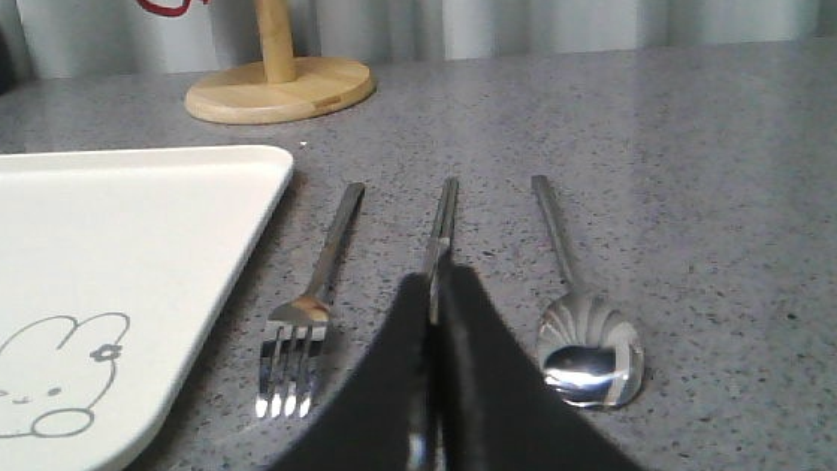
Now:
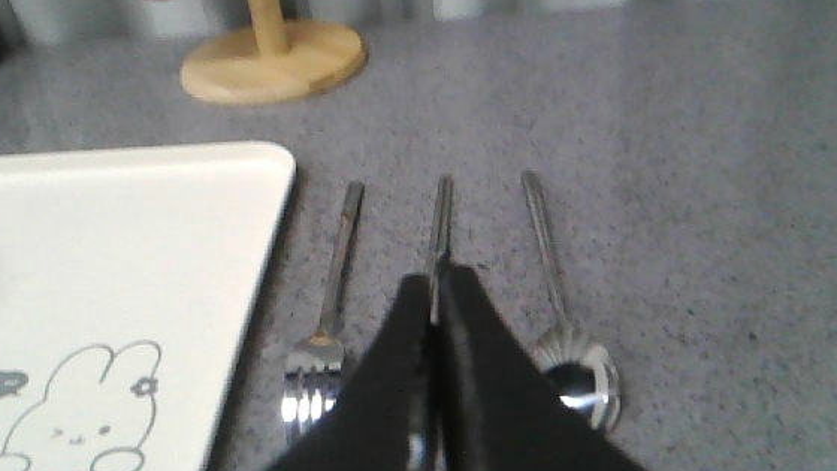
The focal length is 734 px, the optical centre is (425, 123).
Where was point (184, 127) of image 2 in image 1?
[182, 139]
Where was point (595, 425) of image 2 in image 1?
[613, 400]
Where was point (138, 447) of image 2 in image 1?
[88, 408]
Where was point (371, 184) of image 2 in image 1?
[372, 186]
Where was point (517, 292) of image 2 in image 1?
[526, 275]
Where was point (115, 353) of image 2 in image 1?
[79, 323]
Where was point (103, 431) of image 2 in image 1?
[53, 392]
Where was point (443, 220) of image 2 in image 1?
[447, 213]
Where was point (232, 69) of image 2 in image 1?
[236, 92]
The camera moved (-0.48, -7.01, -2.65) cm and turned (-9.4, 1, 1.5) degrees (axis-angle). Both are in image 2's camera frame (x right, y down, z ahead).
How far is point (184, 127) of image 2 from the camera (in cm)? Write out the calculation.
Same point in image 1: (182, 139)
Lens distortion: small
Corrected for the turn = (182, 139) rotated by (9.4, -1, -1.5) degrees = (164, 24)
Disparity in y = 24 − 127 = -103 px
Pixels from centre = 24 − 123 = -99 px
Depth = (focal length × move down − pixels from centre × move ahead) / disparity = (734 × (-7.01) − (-99) × (-2.65)) / (-103) = (-5145.34 − 262.35) / (-103) = -5407.69 / (-103) = 52.5 cm
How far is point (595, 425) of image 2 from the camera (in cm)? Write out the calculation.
Same point in image 1: (613, 400)
Lens distortion: small
Corrected for the turn = (613, 400) rotated by (9.4, -1, -1.5) degrees = (596, 264)
Disparity in y = 264 − 425 = -161 px
Pixels from centre = 264 − 123 = 141 px
Depth = (focal length × move down − pixels from centre × move ahead) / disparity = (734 × (-7.01) − 141 × (-2.65)) / (-161) = (-5145.34 − (-373.65)) / (-161) = -4771.69 / (-161) = 29.6 cm
